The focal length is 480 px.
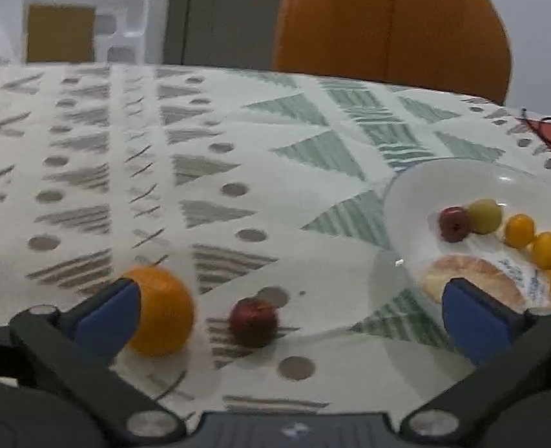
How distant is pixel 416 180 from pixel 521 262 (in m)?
0.10

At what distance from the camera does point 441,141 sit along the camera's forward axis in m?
0.44

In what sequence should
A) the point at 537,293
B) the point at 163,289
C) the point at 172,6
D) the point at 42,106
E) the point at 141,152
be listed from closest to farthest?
the point at 163,289 < the point at 537,293 < the point at 141,152 < the point at 42,106 < the point at 172,6

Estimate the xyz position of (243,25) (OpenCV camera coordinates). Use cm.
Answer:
(-11.6, -69.3, 158.6)

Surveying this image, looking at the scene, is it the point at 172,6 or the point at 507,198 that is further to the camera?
the point at 172,6

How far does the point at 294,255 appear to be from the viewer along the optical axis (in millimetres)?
286

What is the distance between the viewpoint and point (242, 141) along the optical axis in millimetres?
371

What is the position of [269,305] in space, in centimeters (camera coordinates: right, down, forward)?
(-0.3, 4.0, 23.4)

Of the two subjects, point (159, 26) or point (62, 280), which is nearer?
point (62, 280)

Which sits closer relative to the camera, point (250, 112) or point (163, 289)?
point (163, 289)

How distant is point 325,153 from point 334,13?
39.8 centimetres

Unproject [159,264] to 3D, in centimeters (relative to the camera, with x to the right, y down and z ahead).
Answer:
(-6.3, 2.2, 25.6)

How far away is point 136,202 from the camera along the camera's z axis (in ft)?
0.97

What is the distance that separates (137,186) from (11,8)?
150.9 centimetres

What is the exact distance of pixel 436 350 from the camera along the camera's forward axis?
244 mm

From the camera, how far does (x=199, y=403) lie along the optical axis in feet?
0.67

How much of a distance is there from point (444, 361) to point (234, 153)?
209mm

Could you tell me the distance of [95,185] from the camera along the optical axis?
0.990ft

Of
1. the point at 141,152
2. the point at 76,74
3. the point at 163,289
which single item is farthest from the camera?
the point at 76,74

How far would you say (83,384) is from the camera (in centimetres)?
7.1

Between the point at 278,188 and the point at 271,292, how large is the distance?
0.310 ft

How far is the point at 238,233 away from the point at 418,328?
119 mm

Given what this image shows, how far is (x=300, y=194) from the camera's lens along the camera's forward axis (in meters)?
0.33
